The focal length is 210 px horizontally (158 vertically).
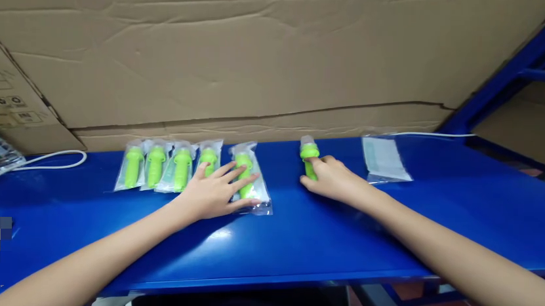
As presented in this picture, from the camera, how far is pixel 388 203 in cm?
29.9

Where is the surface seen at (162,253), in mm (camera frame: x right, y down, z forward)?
(-141, 174, 226)

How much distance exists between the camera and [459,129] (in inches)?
25.29

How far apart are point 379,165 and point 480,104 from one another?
0.949ft

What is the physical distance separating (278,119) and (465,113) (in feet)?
1.337

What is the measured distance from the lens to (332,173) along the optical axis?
34.3 cm

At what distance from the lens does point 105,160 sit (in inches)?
17.16

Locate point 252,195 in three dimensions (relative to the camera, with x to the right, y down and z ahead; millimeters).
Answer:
(-33, 92, 342)

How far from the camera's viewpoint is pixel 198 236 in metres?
0.265

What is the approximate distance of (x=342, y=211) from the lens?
0.349m

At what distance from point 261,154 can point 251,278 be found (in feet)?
0.948

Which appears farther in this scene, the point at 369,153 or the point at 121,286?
the point at 369,153

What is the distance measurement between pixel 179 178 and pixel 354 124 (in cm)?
45.4

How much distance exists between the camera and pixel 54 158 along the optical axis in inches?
15.01

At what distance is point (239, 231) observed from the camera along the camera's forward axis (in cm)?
28.7

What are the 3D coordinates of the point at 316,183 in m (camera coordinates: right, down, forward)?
(0.064, 0.064, 0.347)

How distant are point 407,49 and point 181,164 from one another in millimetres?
495

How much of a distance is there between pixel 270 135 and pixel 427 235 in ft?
1.213

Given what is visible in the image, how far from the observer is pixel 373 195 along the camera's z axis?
1.005 feet
